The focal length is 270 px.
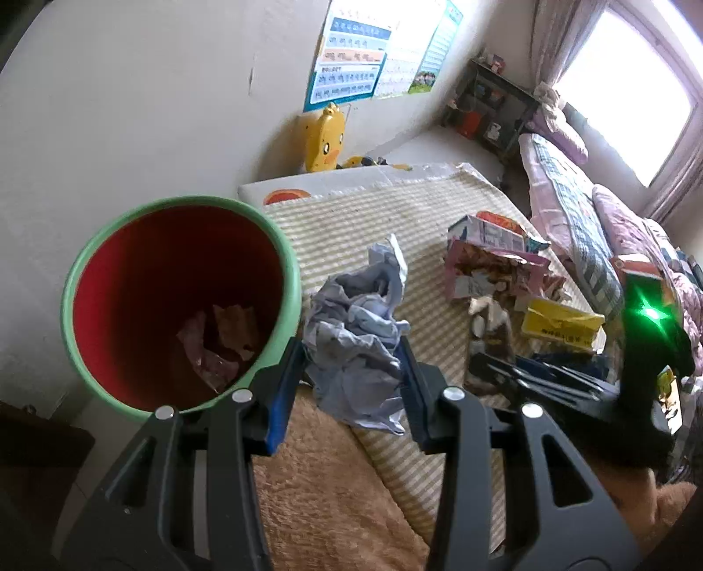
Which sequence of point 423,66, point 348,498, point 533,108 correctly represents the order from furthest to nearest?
point 533,108 > point 423,66 > point 348,498

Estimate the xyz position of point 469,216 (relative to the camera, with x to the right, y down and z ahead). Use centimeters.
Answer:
(15.6, -7.9, 32.2)

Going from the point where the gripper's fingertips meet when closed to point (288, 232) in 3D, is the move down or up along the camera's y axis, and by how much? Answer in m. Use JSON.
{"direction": "up", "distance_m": 0.085}

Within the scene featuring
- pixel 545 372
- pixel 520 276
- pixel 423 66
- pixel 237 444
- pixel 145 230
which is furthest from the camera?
pixel 423 66

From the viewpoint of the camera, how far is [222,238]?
29.5 cm

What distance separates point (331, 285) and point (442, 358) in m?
0.202

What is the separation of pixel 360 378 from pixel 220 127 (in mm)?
546

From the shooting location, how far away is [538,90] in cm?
143.9

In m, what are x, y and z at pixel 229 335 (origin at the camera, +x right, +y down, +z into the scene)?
(-0.188, 0.091, 0.386)

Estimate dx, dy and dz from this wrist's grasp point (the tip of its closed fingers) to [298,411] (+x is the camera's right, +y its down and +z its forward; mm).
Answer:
(-41, 74, 67)

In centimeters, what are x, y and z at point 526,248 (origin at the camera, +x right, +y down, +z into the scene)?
(28.5, -4.6, 36.9)

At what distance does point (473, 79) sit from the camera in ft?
5.820

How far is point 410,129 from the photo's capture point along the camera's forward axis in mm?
1481

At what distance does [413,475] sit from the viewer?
185mm

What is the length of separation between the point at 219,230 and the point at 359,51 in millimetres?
708

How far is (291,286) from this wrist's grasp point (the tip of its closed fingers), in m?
0.103

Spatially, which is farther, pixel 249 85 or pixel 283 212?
pixel 249 85

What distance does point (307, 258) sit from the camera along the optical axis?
0.283 meters

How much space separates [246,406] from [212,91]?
51.7 cm

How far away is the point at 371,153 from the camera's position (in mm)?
1213

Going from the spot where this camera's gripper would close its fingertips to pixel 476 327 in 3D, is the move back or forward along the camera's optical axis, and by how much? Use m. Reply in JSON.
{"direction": "forward", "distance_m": 0.086}

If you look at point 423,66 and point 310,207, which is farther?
point 423,66

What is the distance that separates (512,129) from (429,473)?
264.0cm

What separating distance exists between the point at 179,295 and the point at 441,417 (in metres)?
0.389

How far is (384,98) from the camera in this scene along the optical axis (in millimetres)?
943

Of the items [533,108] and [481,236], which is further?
[533,108]

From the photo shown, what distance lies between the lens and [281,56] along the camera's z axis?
0.415 m
